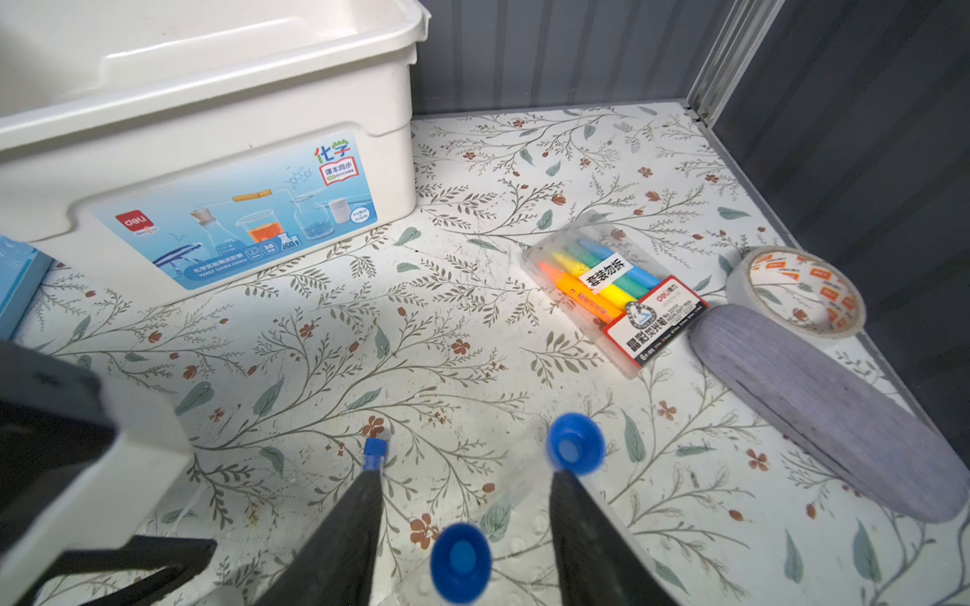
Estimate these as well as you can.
If someone blew on the tape roll from the side facing away from the middle of the photo, which way would it drift in the image, right or left?
=> Left.
Would the grey pouch have a bigger row number than the tape roll in an image array where row 0 is the top?
=> Yes.
Would the tape roll be left of centre in a horizontally flipped copy of this image?
=> Yes.
In normalised coordinates running from -1 at the left edge to +1 at the right edge, is the white bin seen at (193, 122)'s horizontal coordinate negative or positive?
=> Negative.
From the camera's view, to sweep the grey pouch away from the gripper, do you sweep to the left?
=> No.
Suppose the white bin seen at (193, 122) and a cup placed at the exact middle of the image trade positions. Which way does the white bin seen at (193, 122) travel, right or left?
=> Right.
